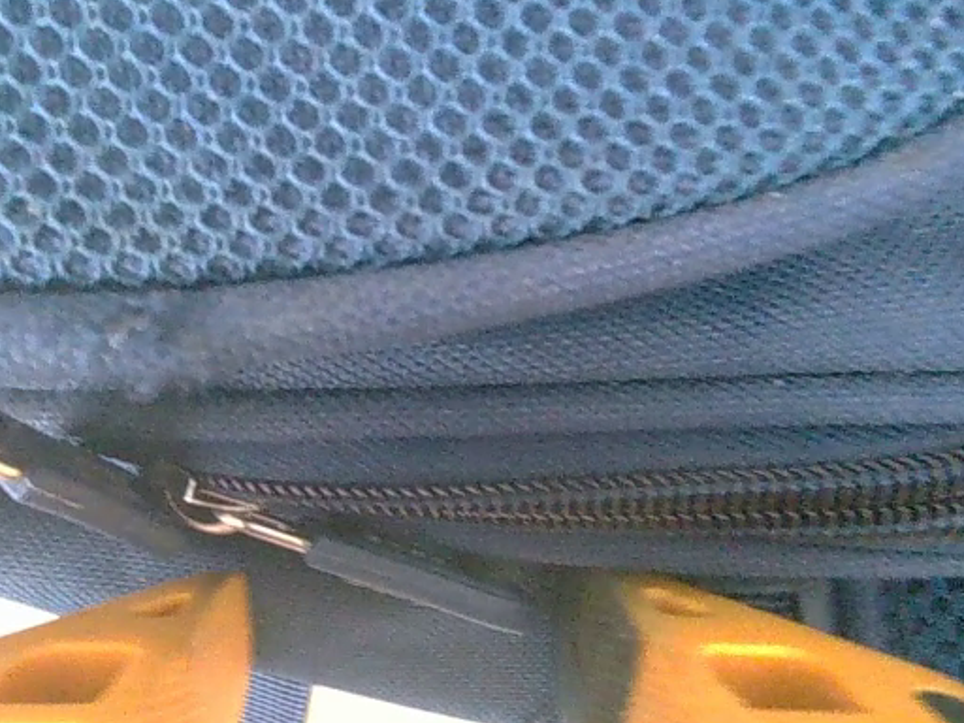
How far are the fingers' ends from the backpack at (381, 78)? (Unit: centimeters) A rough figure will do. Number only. 7
